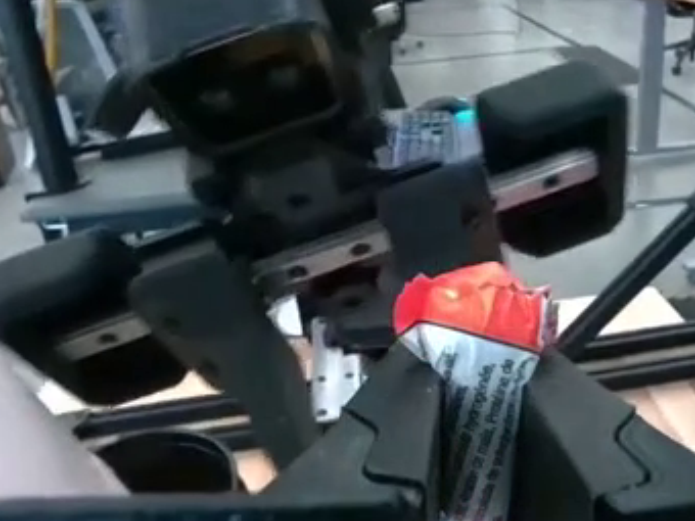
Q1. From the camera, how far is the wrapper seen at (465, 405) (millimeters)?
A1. 88 mm

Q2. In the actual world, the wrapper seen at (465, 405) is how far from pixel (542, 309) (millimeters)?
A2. 18 mm

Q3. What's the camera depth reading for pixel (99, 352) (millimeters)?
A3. 206 mm

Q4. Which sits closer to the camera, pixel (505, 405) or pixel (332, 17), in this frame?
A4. pixel (505, 405)

